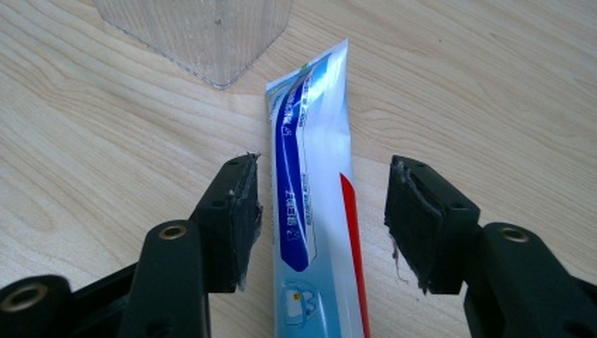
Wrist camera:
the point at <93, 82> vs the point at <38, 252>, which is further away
the point at <93, 82>

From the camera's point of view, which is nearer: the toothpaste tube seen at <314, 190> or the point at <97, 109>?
the toothpaste tube seen at <314, 190>

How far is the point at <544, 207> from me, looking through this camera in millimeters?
around 190 millimetres

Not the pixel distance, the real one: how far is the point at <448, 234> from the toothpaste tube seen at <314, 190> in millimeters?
around 69 millimetres

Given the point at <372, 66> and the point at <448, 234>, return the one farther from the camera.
the point at <372, 66>

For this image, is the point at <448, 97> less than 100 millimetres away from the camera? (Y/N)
N

